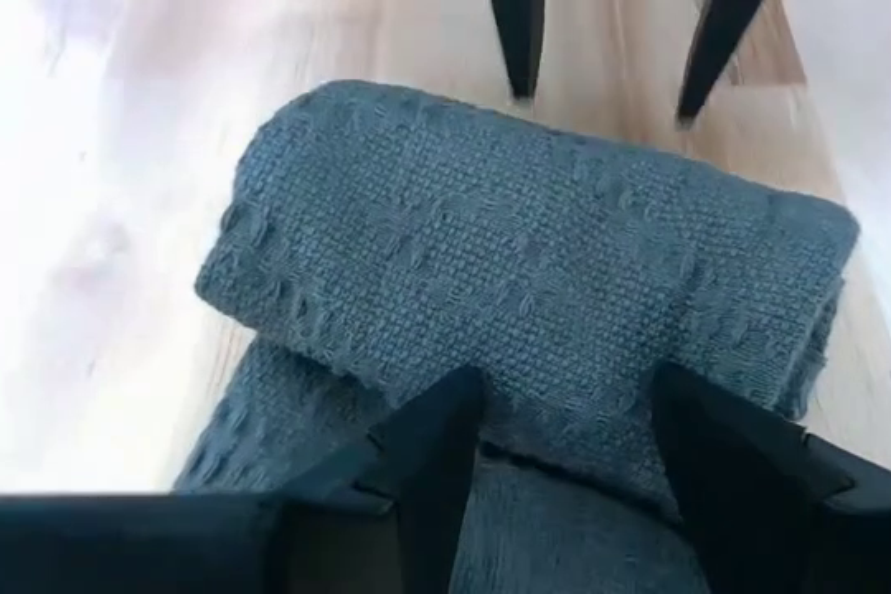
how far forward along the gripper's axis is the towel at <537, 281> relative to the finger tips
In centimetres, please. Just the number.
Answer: 0.9
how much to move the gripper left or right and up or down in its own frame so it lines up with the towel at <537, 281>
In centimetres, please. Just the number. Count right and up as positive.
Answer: (-0.8, 2.2)
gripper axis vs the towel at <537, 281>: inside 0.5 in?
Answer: no
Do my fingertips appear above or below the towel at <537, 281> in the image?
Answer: below
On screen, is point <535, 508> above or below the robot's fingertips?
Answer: below
